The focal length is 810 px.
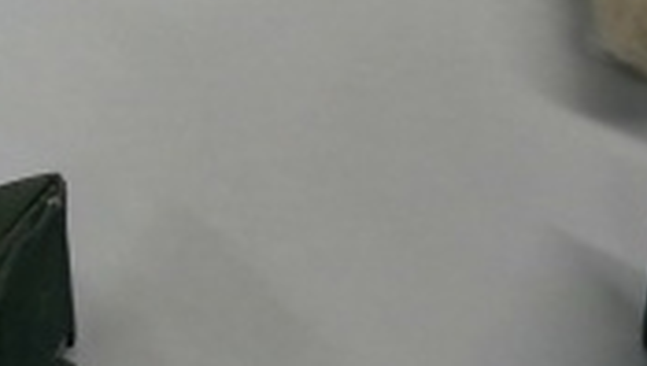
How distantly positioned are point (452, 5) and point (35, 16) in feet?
0.236

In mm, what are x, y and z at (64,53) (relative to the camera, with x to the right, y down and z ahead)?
(-43, -22, 133)

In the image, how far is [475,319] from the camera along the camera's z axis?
0.115 m

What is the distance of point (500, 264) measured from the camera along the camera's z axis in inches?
4.69

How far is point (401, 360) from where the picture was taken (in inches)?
4.42

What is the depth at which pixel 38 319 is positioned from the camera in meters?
0.081

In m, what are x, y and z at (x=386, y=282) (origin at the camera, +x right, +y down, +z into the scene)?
(0.009, 0.014, 0.117)

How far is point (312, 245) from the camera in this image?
0.119 metres

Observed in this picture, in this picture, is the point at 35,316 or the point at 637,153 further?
the point at 637,153

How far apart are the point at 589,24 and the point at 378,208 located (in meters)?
0.051

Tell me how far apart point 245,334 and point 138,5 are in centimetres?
6.1

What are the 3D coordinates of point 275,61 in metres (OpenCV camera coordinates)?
(-0.008, -0.020, 0.133)

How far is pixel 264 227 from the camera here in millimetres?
120

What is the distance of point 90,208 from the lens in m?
0.121

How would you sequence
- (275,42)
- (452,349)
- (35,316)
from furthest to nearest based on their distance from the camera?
(275,42) → (452,349) → (35,316)

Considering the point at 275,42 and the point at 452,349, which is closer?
the point at 452,349

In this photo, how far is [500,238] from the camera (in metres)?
0.121

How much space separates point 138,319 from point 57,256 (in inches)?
1.13

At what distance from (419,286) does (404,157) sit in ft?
0.069

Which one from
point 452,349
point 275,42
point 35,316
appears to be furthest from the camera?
point 275,42

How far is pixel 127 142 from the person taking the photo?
4.97 inches

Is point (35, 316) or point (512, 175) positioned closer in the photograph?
point (35, 316)
